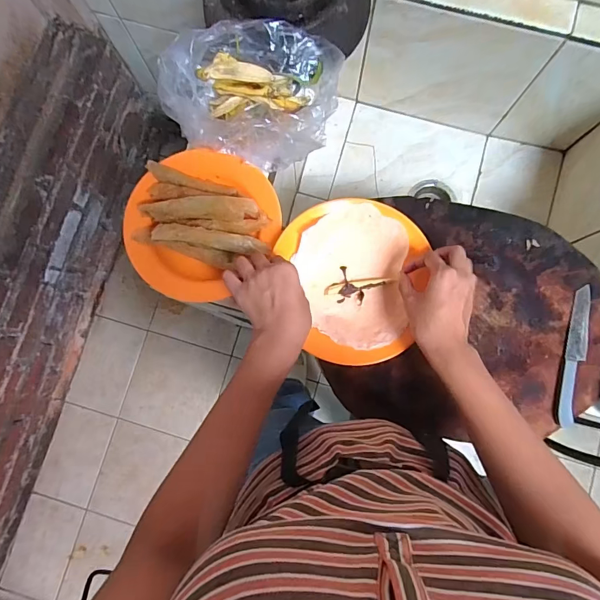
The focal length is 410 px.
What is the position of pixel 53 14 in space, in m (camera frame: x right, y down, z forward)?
(-0.579, -0.671, 0.960)

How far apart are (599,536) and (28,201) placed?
1.159m

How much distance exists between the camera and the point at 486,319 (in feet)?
1.777

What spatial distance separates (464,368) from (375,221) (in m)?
0.225

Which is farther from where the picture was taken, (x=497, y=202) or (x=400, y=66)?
(x=497, y=202)

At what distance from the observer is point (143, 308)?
1.354 meters

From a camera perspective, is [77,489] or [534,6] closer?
[534,6]

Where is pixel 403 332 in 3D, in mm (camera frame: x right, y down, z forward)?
(130, 41, 514)

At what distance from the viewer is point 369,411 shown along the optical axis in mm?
529

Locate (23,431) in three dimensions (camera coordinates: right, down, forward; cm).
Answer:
(-78.8, 37.4, 116.6)

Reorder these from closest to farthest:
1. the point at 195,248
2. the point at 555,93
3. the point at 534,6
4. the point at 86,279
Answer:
the point at 195,248
the point at 534,6
the point at 555,93
the point at 86,279

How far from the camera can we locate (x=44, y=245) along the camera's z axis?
1.052 m

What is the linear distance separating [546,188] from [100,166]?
1158mm

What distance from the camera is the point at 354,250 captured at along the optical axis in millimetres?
550

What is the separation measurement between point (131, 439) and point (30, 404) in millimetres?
307

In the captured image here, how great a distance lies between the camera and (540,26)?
618 millimetres

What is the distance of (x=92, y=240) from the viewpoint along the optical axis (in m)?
1.236

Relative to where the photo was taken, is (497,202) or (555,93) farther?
(497,202)

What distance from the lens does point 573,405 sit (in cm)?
52.2

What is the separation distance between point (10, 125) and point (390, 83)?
857 millimetres

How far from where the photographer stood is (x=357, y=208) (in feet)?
1.762

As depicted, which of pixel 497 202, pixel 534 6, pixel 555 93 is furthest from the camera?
pixel 497 202

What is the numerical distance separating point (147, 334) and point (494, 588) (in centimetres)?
130.7
